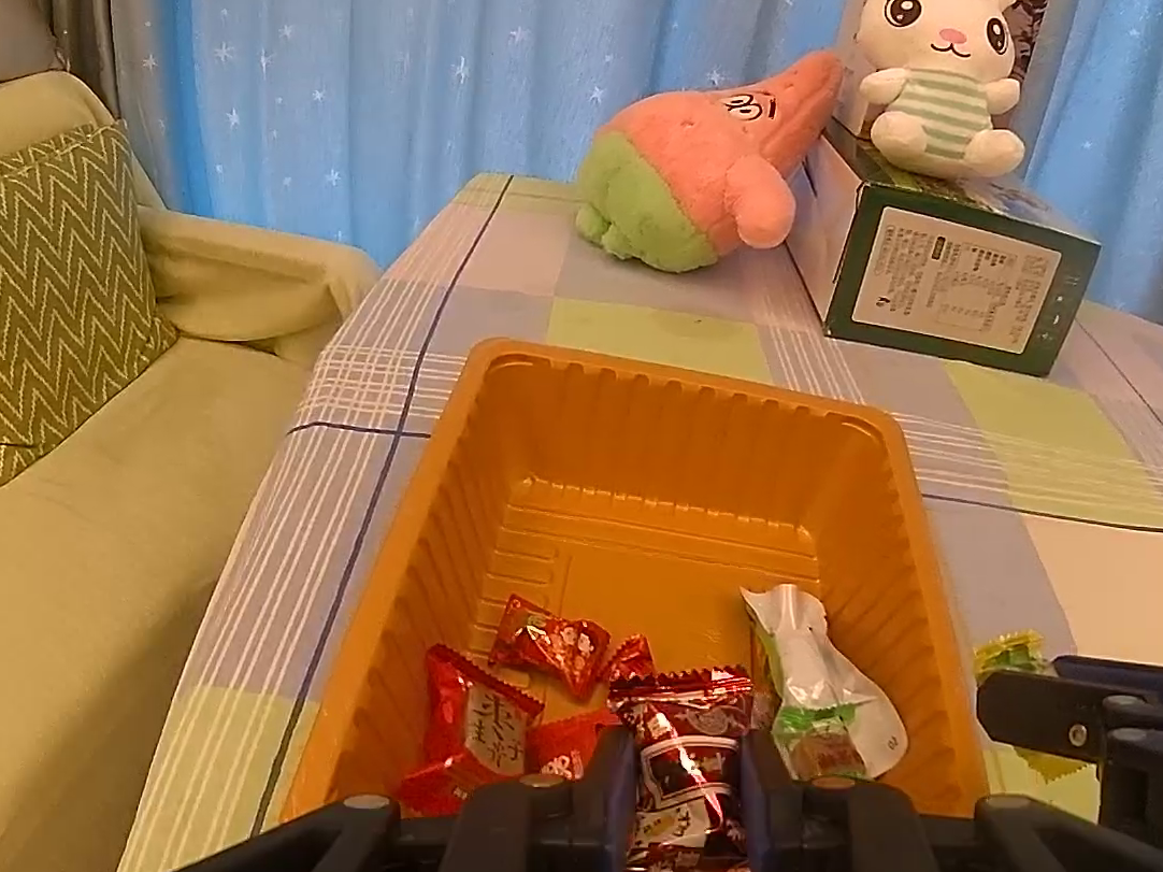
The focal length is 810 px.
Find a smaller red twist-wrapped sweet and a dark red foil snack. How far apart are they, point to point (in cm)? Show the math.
Smaller red twist-wrapped sweet: pixel (536, 640), depth ≈ 31.4 cm
Dark red foil snack: pixel (686, 717), depth ≈ 15.6 cm
Difference in the image plane ≈ 6.1 cm
Depth difference = 31.4 - 15.6 = 15.8 cm
Distance = sqrt(difference in the image plane^2 + depth difference^2) = sqrt(6.1^2 + 15.8^2) = 16.9 cm
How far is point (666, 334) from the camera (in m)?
0.54
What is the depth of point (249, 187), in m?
1.04
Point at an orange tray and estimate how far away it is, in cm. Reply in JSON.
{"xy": [619, 495], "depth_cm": 41.1}
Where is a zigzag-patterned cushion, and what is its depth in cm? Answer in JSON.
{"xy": [41, 325], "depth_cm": 73.6}
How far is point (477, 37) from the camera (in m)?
0.82
